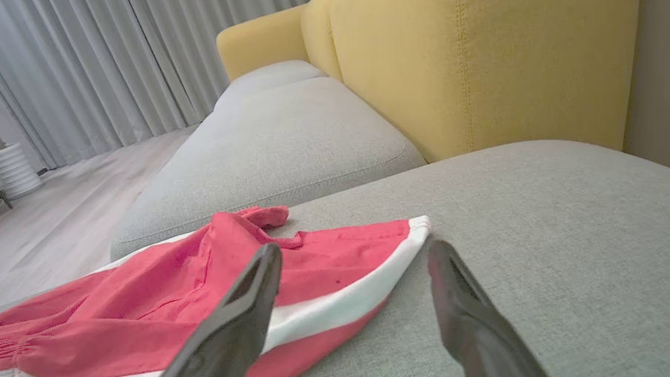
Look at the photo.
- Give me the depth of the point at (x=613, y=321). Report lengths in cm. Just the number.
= 17.7
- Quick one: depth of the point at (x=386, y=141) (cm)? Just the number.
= 62.7
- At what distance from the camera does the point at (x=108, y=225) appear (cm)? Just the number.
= 164.7
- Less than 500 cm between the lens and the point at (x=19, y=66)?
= Yes
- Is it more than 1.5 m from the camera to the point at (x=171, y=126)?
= Yes
